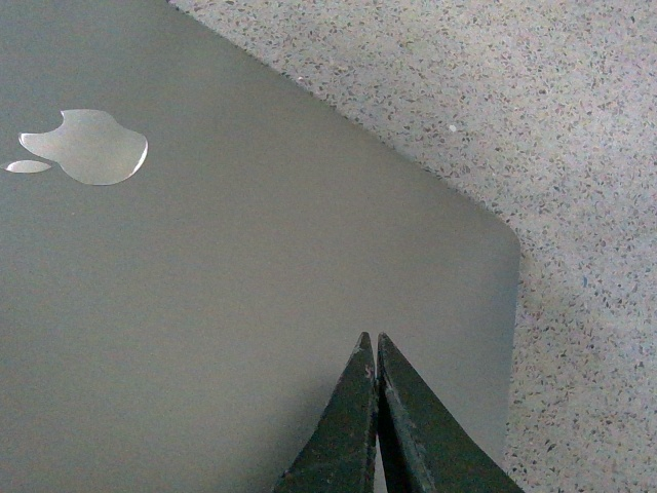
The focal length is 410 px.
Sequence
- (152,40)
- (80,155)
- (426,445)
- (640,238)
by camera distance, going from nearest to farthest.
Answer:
(426,445), (80,155), (152,40), (640,238)

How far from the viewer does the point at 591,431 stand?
0.195 m

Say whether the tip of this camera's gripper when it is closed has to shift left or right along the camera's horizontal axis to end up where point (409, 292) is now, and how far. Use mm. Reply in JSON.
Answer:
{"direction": "right", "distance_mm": 28}

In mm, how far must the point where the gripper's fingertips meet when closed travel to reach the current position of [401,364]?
17

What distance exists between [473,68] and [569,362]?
0.529 feet

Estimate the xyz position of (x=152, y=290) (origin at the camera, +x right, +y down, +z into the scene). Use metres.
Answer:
(-0.068, 0.015, 0.157)

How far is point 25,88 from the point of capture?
0.176 m

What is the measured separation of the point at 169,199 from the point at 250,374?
3.14 inches

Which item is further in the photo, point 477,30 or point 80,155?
point 477,30

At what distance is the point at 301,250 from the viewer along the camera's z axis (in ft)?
0.579

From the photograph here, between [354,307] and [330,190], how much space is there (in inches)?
2.13

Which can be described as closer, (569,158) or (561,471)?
(561,471)

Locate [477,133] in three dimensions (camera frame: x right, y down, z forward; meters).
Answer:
(0.079, -0.063, 0.215)

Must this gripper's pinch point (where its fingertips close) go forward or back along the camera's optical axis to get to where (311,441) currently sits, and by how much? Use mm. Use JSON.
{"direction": "back", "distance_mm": 36}

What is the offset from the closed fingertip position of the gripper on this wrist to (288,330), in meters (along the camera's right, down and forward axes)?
(-0.024, 0.009, 0.065)

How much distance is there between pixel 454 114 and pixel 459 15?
0.200 feet

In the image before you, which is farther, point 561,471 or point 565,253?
point 565,253

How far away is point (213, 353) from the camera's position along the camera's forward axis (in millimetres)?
154

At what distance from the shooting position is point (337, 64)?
0.212 m

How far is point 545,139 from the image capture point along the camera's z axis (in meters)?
0.220

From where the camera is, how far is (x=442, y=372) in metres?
0.181

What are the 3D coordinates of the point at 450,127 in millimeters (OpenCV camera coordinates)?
(63, -65, 214)

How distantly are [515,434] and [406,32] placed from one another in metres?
0.212

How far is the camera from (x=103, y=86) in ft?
0.598

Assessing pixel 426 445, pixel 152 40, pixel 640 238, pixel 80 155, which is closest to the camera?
pixel 426 445

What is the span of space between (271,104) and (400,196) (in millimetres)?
75

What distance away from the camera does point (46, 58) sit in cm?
18.1
